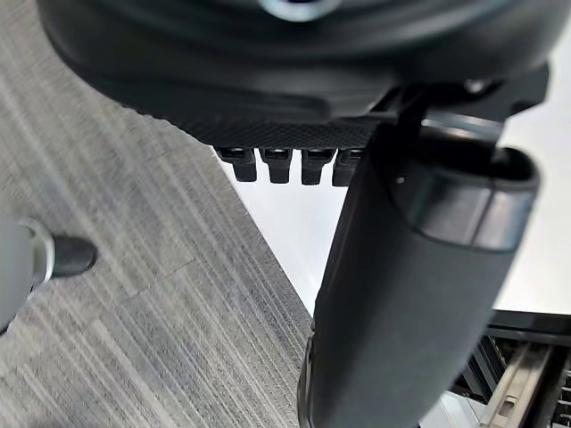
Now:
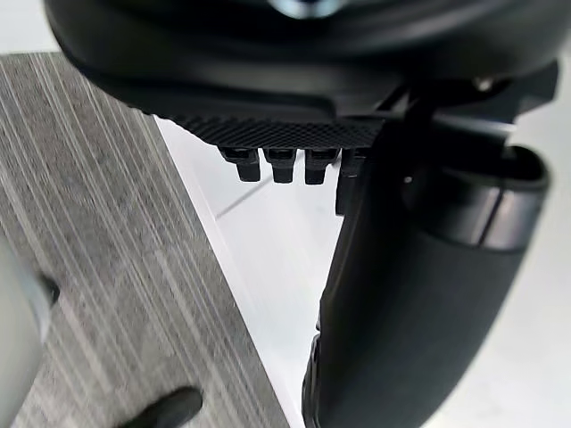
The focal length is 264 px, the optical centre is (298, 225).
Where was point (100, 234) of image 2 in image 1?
[99, 138]
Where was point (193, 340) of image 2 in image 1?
[210, 242]
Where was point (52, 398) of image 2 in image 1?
[75, 297]
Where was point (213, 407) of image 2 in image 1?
[240, 307]
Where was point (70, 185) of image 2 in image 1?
[61, 90]
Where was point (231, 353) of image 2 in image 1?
[251, 256]
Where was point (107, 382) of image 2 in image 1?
[130, 282]
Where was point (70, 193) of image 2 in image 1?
[62, 97]
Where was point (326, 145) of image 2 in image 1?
on the gripper
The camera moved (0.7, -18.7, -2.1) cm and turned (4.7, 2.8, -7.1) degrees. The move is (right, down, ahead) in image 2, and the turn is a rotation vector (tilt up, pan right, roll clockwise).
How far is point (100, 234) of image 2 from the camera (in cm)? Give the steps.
Match in image 1: (99, 138)
Lens distortion: small
With the camera's turn undone = (99, 138) rotated by (-4.7, -2.8, 7.1) degrees = (95, 134)
Disparity in y = 134 - 234 = -100 px
Pixels from centre = 134 - 225 = -91 px
Depth = (focal length * move down - pixels from centre * move ahead) / disparity = (264 * (-18.7) - (-91) * (-2.1)) / (-100) = (-4936.8 - 191.1) / (-100) = -5127.9 / (-100) = 51.3 cm
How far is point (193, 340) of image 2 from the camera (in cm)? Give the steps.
Match in image 1: (210, 242)
Lens distortion: small
With the camera's turn undone = (210, 242) rotated by (-4.7, -2.8, 7.1) degrees = (192, 252)
Disparity in y = 252 - 340 = -88 px
Pixels from centre = 252 - 225 = 27 px
Depth = (focal length * move down - pixels from centre * move ahead) / disparity = (264 * (-18.7) - 27 * (-2.1)) / (-88) = (-4936.8 - (-56.7)) / (-88) = -4880.1 / (-88) = 55.5 cm
